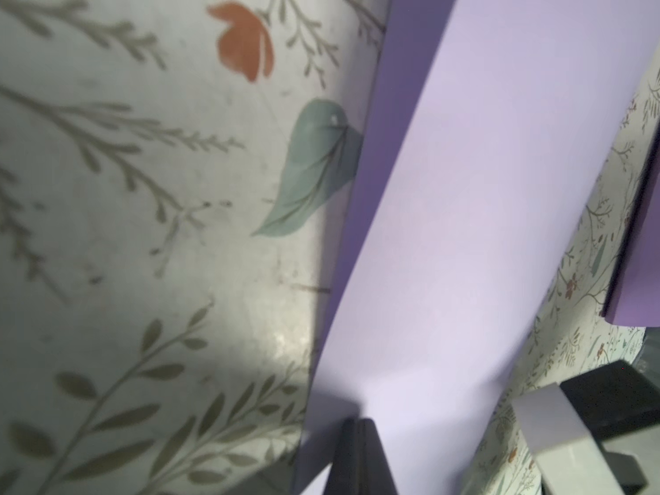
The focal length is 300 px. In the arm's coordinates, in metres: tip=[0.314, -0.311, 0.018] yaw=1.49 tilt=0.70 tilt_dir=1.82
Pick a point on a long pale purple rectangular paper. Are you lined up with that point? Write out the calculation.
Long pale purple rectangular paper: pixel (655, 259)
Going straight down, the gripper lands at: (350, 426)
Gap right in the image: about 0.311 m
Gap up in the image: about 0.009 m
Image right, in the arm's axes = (cos(yaw), sin(yaw)) = (cos(1.49), sin(1.49)) = (0.081, 0.997)
Image up, in the arm's axes = (-sin(yaw), cos(yaw)) = (-0.997, 0.081)
Move = gap right * image right + gap up * image up = 0.311 * (0.081, 0.997) + 0.009 * (-0.997, 0.081) = (0.016, 0.311) m
New position = tip + move = (0.314, -0.311) + (0.016, 0.311) = (0.330, 0.000) m
Distance to move = sqrt(0.016^2 + 0.311^2) = 0.311 m
Lined up (within 0.02 m)? 0.311 >= 0.02, so no
